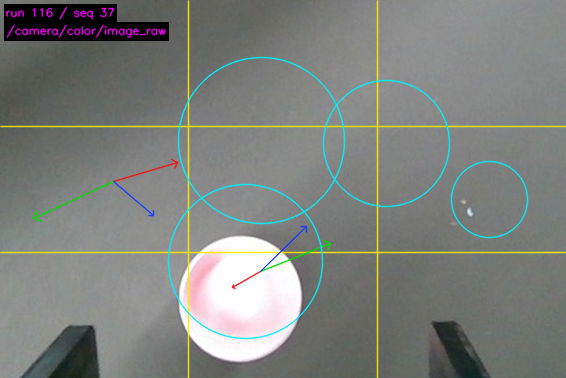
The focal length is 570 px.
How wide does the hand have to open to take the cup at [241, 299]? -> 8 cm.
